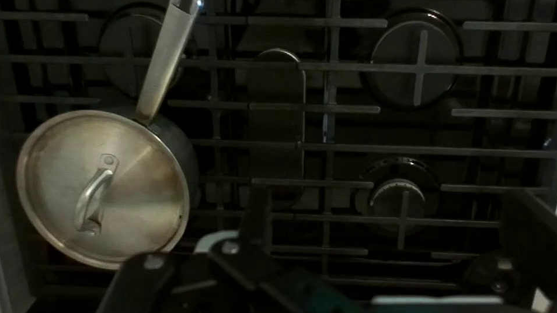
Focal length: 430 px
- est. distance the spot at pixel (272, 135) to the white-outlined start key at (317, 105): not in view
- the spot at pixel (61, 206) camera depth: 0.498 m
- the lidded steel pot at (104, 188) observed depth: 0.478 m
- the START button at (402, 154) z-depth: START button not found
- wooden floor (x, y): no wooden floor visible
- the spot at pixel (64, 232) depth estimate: 0.510 m
